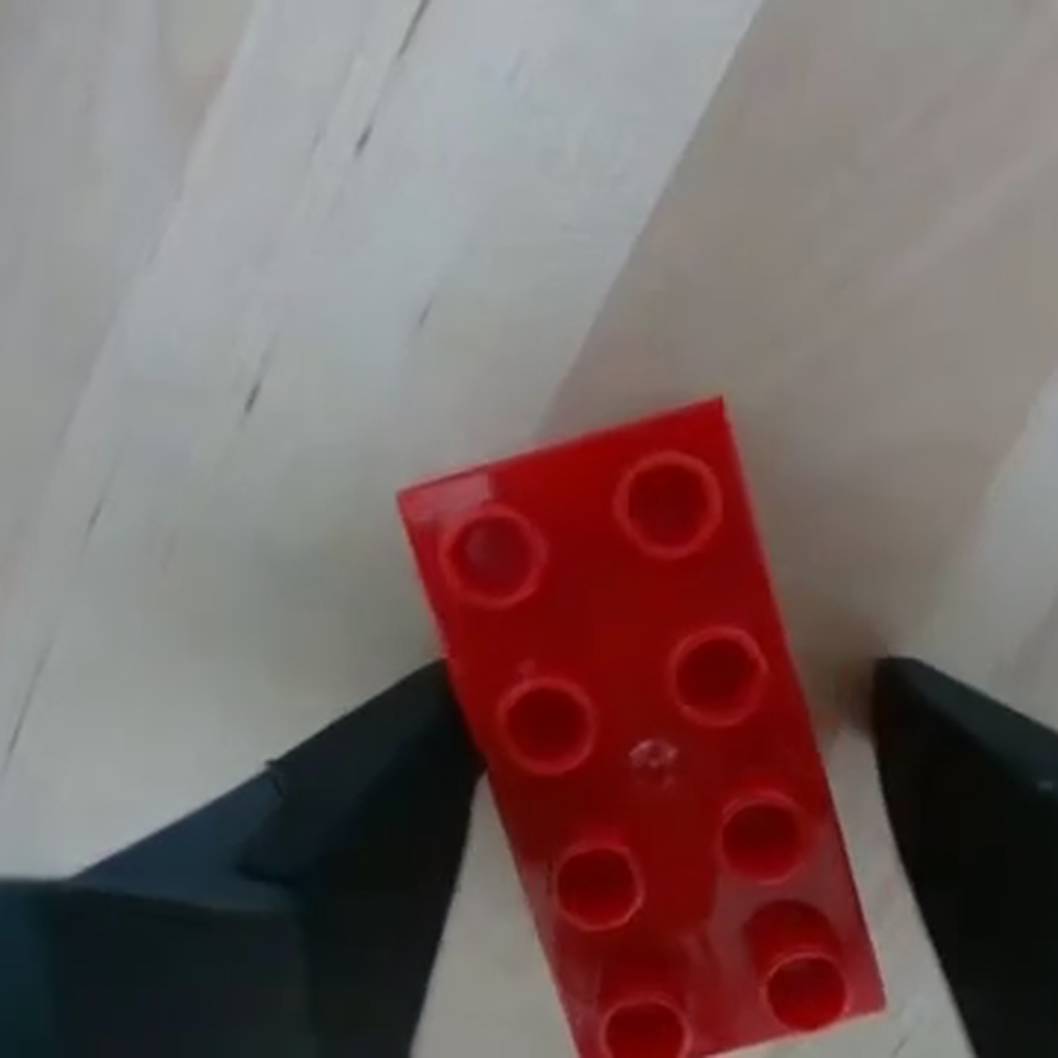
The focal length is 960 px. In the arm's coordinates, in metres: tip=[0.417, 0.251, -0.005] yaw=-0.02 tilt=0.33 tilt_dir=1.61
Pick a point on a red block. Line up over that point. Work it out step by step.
Red block: pixel (645, 733)
Going straight down, the gripper lands at: (678, 705)
Offset right in the picture: about -0.005 m
Offset up in the picture: about 0.002 m
Picture right, in the arm's axes = (cos(yaw), sin(yaw)) = (cos(-0.02), sin(-0.02)) = (1.000, -0.020)
Picture up, in the arm's axes = (-sin(yaw), cos(yaw)) = (0.020, 1.000)
Move = offset right * picture right + offset up * picture up = -0.005 * (1.000, -0.020) + 0.002 * (0.020, 1.000) = (-0.005, 0.002) m
Goal = tip + move = (0.417, 0.251) + (-0.005, 0.002) = (0.412, 0.253) m
Length of the move = sqrt((-0.005)^2 + 0.002^2) = 0.005 m
Lined up before moving (within 0.02 m)? 0.005 < 0.02, so yes
